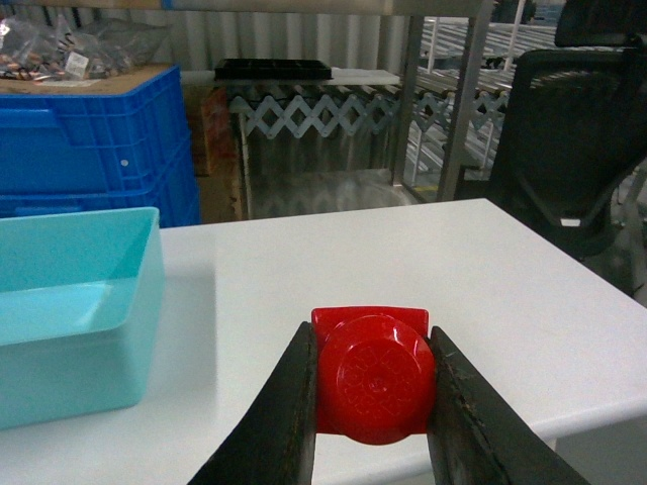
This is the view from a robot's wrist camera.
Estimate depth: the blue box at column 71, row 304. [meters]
Around 0.505 m.
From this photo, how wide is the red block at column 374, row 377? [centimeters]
Around 2.5 cm.
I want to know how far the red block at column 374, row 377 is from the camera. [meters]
Around 0.084 m.
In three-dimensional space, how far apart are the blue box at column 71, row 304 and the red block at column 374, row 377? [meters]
Around 0.536 m.
